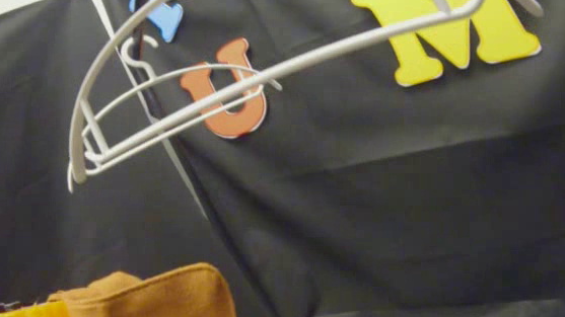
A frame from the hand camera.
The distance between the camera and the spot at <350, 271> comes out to 89.7 cm.
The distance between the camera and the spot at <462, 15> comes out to 13.9 cm.
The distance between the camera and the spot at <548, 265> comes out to 61.3 cm.
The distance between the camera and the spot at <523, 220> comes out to 62.5 cm.
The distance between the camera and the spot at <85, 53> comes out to 98.1 cm.
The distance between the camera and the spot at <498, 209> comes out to 65.2 cm.
